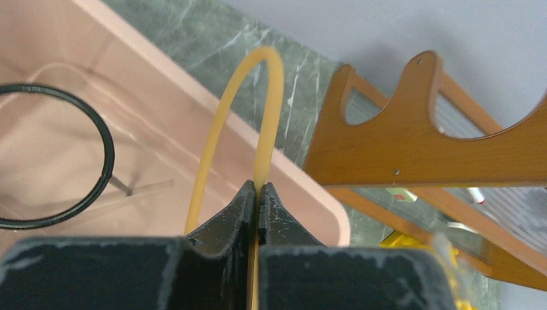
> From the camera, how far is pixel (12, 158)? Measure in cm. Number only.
25.5
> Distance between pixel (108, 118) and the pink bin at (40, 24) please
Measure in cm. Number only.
12.2
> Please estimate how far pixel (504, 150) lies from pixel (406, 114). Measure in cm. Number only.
10.1
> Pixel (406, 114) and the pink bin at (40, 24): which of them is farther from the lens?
pixel (406, 114)
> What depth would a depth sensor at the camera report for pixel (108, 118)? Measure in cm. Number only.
29.5
